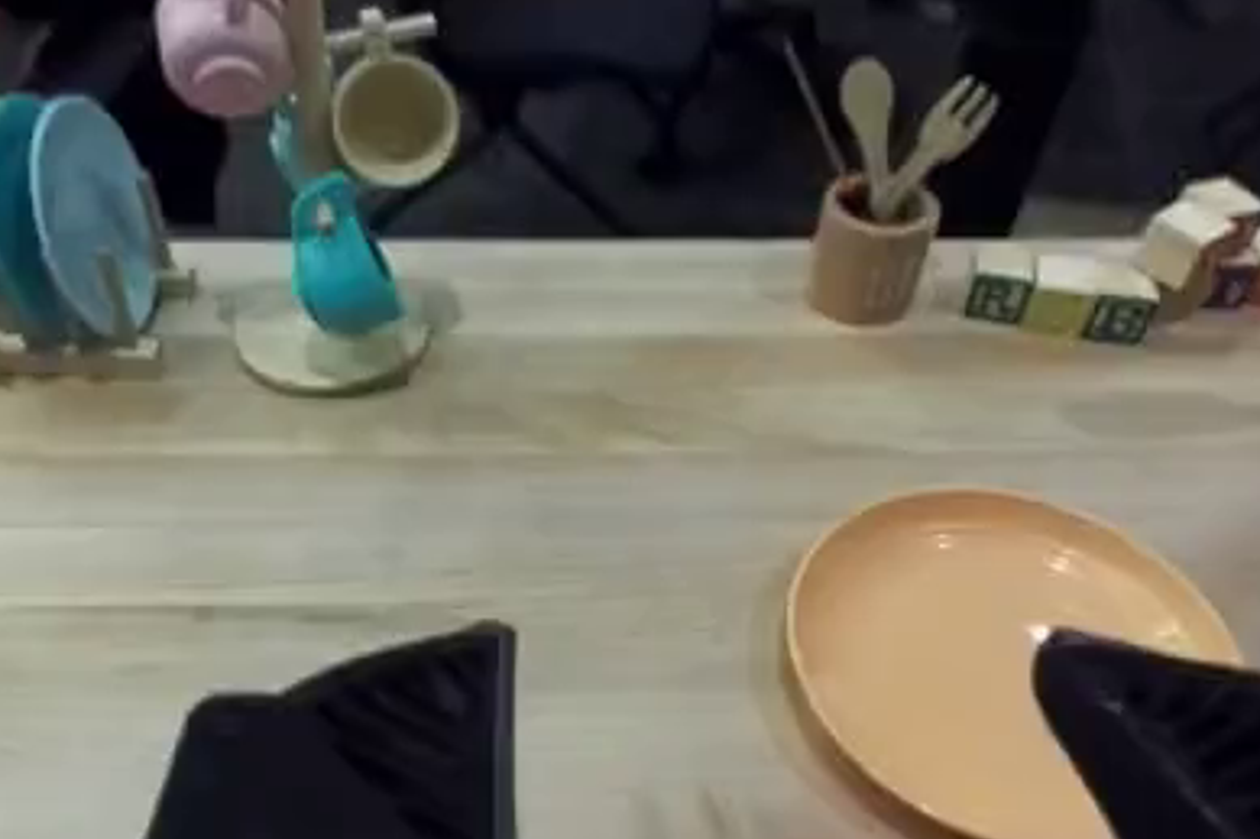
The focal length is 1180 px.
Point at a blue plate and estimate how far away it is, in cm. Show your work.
Pixel: (11, 238)
Edges: (0, 99), (31, 334)
Size in pixels = √((31 − 0)² + (334 − 99)²) = 237 px
Physical size ≈ 10.6 cm
Depth = focal length × physical size ÷ size in pixels = 1180 × 10.6 ÷ 237 = 52.8 cm
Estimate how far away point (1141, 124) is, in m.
2.537
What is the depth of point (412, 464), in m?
0.566
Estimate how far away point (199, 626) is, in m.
0.501
